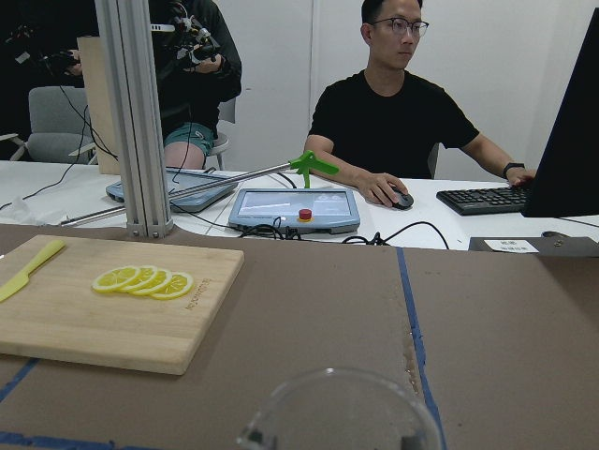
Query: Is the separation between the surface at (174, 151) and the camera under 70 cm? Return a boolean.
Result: False
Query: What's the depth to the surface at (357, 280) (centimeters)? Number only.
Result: 59.6
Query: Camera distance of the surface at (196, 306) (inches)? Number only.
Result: 19.9
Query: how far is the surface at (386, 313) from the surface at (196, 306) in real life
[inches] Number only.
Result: 9.0
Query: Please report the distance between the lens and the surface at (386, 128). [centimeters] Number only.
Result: 147.1
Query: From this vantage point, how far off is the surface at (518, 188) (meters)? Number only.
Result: 1.224
